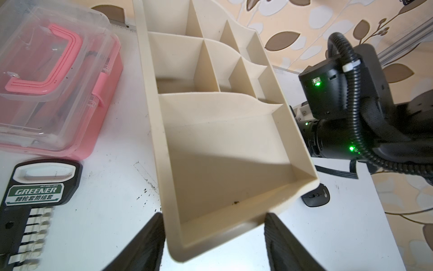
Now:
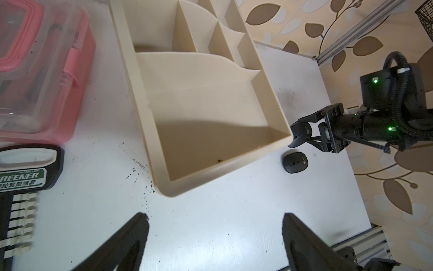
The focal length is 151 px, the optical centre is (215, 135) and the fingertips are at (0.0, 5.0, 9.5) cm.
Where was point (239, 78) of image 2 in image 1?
[259, 112]
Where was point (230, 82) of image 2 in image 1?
[251, 115]
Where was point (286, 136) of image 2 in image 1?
[313, 179]
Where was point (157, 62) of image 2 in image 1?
[179, 100]
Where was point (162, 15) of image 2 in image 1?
[187, 52]
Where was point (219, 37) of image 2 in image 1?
[241, 70]
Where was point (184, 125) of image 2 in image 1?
[201, 160]
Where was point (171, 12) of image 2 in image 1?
[195, 50]
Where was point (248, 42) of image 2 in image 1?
[270, 75]
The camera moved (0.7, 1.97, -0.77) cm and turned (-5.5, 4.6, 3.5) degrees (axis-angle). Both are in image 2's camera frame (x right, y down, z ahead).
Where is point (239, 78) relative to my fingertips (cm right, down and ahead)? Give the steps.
Match in image 1: (259, 112)
Lens distortion: small, but non-square pixels can throw off triangulation
Estimated depth: about 19.3 cm
Right of the camera: about 3.0 cm
Down from the camera: about -6.7 cm
Offset = (right, down, depth) - fingertips = (3.0, -6.7, 19.3) - (0.0, 5.0, 9.5) = (3.0, -11.7, 9.8) cm
Would closing now pinch that exact spot? no
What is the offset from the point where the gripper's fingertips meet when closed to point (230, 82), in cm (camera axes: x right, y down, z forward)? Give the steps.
Match in image 1: (251, 115)
Lens distortion: small, but non-square pixels can throw off triangulation
Estimated depth: about 19.4 cm
Right of the camera: about 1.9 cm
Down from the camera: about -6.3 cm
Offset = (right, down, depth) - fingertips = (1.9, -6.3, 19.4) - (0.0, 5.0, 9.5) = (1.9, -11.3, 9.9) cm
Would closing now pinch that exact spot? no
